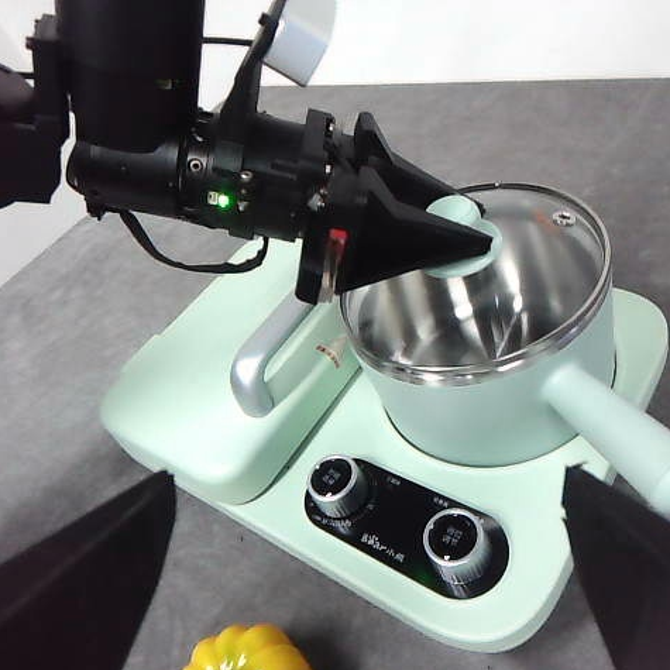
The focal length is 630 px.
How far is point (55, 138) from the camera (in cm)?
28.1
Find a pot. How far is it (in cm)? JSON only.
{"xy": [464, 374], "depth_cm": 31.8}
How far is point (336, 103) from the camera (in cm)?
91.4
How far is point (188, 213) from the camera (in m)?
0.311
